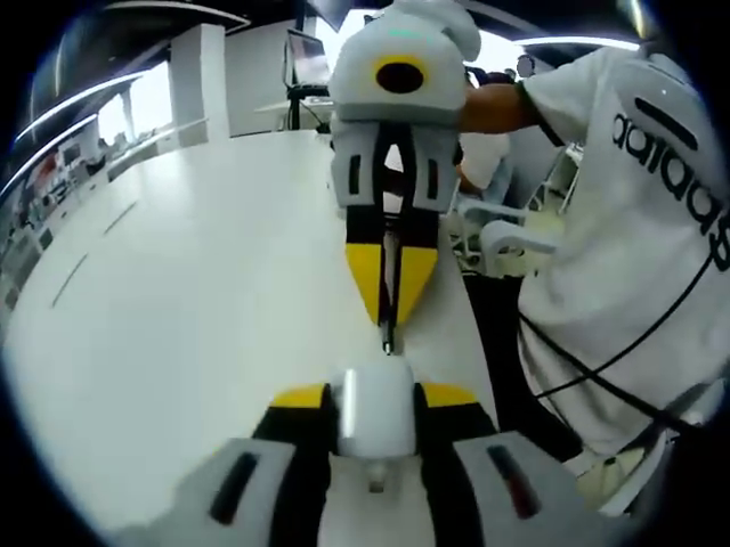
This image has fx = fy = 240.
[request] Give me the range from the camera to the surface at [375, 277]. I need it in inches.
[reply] 5.4
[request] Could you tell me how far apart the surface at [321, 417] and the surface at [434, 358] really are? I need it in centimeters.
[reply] 8.9
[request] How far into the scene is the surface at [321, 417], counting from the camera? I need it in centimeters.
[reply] 7.5
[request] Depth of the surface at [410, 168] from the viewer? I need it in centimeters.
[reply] 14.6
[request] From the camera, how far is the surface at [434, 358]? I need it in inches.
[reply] 5.6
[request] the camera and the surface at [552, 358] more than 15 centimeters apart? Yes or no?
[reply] Yes
